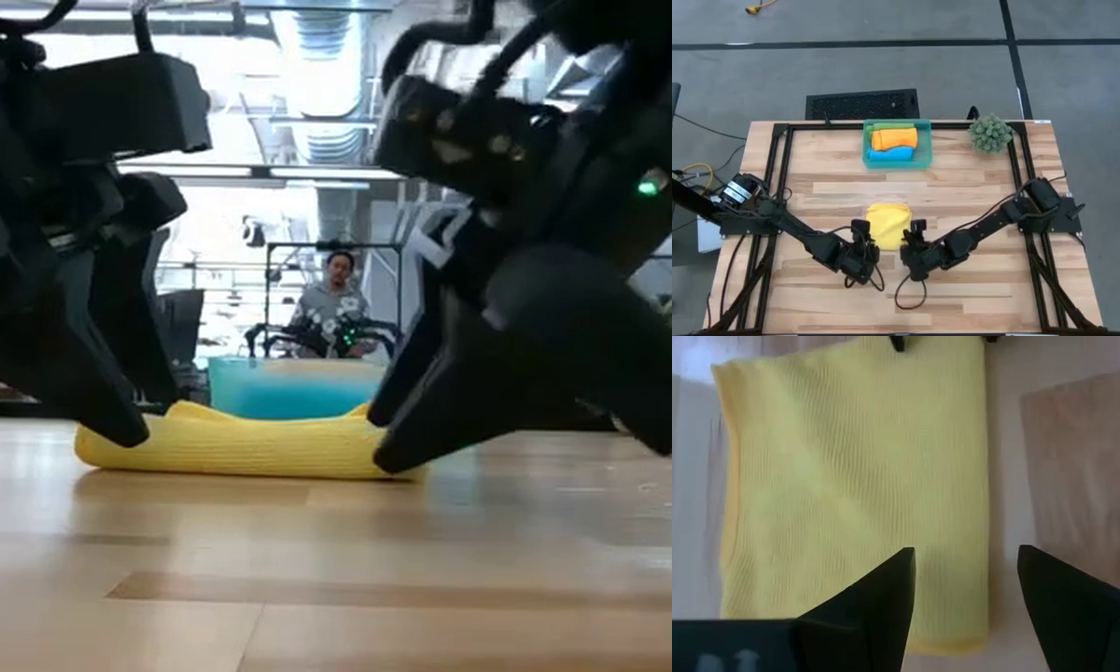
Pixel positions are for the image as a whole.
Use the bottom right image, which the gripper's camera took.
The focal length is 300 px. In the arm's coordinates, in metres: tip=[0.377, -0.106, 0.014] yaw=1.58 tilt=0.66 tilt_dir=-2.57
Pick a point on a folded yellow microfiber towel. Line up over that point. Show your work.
Folded yellow microfiber towel: pixel (855, 476)
Spot straight below the gripper: (976, 560)
Gap right in the image ≈ -0.054 m
Gap up in the image ≈ 0.038 m
Image right, in the arm's axes = (cos(yaw), sin(yaw)) = (cos(1.58), sin(1.58)) = (-0.009, 1.000)
Image up, in the arm's axes = (-sin(yaw), cos(yaw)) = (-1.000, -0.009)
Move = gap right * image right + gap up * image up = -0.054 * (-0.009, 1.000) + 0.038 * (-1.000, -0.009) = (-0.038, -0.054) m
Target = tip + move = (0.377, -0.106) + (-0.038, -0.054) = (0.339, -0.160) m
Length of the move = sqrt((-0.038)^2 + (-0.054)^2) = 0.066 m
Already lined up (within 0.02 m)? 0.066 >= 0.02, so no
